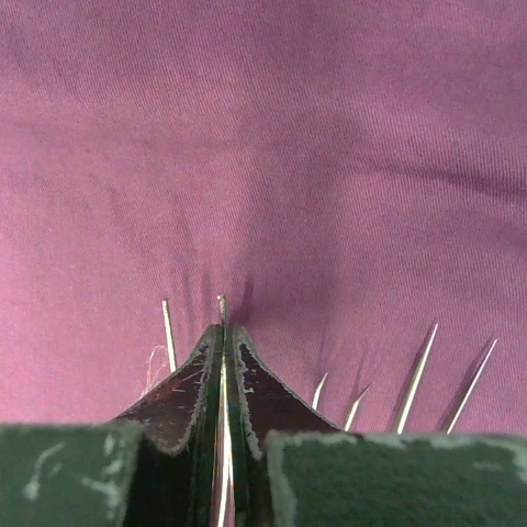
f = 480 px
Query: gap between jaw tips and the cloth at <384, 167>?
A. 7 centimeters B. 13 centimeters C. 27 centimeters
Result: A
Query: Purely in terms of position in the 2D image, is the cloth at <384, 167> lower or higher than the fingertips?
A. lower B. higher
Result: B
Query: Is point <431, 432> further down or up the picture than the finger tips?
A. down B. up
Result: A
